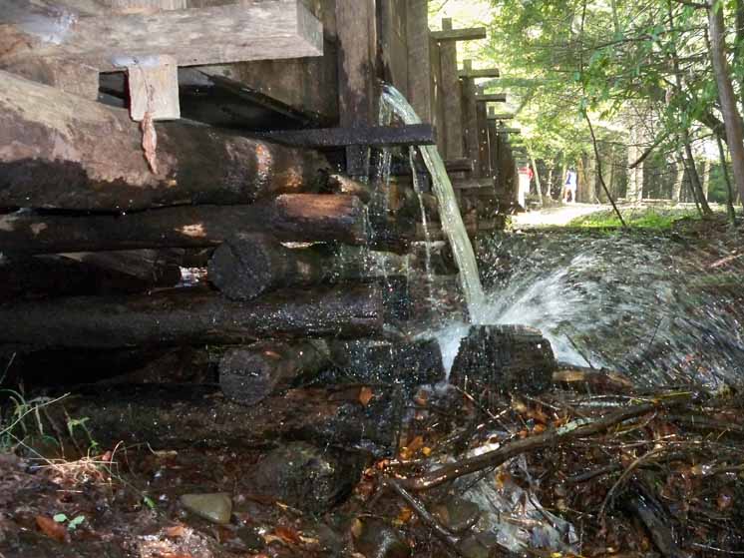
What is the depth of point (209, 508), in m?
3.11
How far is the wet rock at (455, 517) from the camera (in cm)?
367.2
